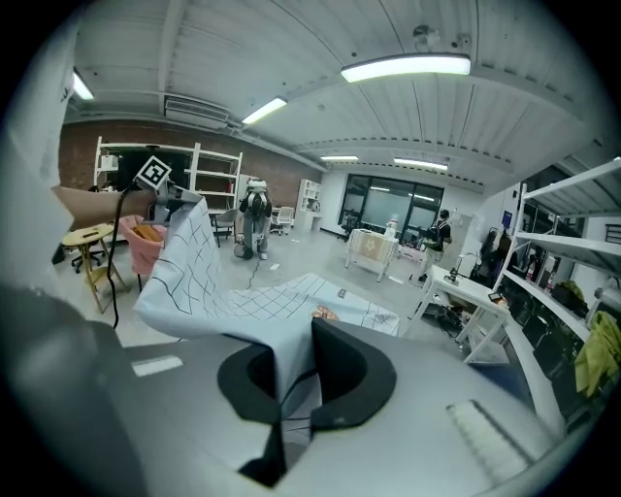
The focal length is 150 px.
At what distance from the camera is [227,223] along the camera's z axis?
8.563 feet

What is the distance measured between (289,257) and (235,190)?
1989 mm

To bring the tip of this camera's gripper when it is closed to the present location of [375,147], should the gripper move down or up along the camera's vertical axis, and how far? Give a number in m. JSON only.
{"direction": "up", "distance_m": 2.308}

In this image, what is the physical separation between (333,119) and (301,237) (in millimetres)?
3157

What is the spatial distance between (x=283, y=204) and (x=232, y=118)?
2978 mm

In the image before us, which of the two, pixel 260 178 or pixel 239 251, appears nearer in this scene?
pixel 239 251

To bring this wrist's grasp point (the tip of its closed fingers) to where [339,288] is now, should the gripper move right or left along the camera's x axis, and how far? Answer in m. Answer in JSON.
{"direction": "right", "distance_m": 0.166}

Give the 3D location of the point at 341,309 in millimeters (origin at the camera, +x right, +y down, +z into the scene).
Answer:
(138, 308, 680)

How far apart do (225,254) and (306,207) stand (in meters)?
3.747

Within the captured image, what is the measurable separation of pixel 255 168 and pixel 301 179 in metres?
1.847

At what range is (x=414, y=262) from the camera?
3895 mm

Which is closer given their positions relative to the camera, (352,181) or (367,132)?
(367,132)

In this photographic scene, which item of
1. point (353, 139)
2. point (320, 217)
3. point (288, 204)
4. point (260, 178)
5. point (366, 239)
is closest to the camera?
point (366, 239)

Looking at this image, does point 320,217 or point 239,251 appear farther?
point 320,217

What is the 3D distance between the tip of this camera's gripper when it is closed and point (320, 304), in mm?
635

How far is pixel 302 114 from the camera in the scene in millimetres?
2320

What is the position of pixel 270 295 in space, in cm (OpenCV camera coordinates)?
(-21.0, 24.2, 68.7)

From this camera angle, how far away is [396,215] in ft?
14.797

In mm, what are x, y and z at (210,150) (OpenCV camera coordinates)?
(-2461, -2290, 2716)

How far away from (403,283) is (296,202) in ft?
14.287

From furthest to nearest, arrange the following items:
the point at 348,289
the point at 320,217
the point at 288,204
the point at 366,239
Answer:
the point at 320,217
the point at 288,204
the point at 366,239
the point at 348,289

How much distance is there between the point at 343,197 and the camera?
544.6cm

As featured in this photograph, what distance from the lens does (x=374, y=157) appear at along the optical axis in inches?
152.43

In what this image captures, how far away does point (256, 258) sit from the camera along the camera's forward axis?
2.460 meters

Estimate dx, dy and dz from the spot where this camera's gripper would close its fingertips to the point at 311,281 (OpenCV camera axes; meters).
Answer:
(0.001, 0.162, 0.789)

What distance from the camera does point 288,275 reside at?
2169 mm

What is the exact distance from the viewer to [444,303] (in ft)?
6.647
